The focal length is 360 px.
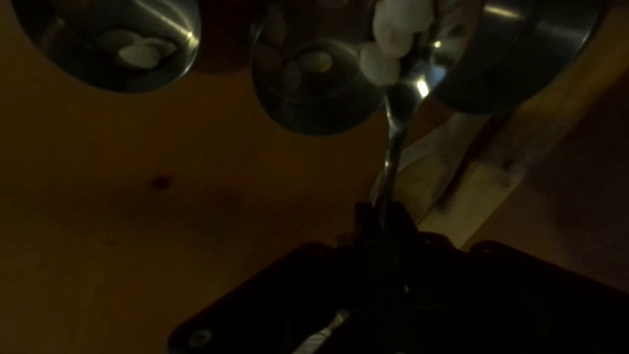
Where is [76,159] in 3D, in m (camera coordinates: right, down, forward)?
(-0.129, -0.010, 0.194)

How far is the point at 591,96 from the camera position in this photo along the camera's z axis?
0.213 m

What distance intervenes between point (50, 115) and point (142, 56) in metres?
0.061

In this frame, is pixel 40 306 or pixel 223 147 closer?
pixel 223 147

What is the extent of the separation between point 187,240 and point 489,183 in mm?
216

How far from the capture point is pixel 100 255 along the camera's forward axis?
0.240 metres

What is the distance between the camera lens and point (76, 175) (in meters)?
0.200

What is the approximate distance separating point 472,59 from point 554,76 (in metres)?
0.040

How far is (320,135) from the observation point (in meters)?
0.187

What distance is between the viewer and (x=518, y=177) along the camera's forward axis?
24.1 centimetres

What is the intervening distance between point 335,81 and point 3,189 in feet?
0.616

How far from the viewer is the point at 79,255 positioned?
236mm

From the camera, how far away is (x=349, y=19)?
18.2 centimetres

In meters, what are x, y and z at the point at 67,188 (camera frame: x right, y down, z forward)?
(-0.140, 0.005, 0.203)

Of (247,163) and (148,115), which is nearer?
(148,115)

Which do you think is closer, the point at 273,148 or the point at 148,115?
the point at 148,115

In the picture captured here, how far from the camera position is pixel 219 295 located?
0.304m
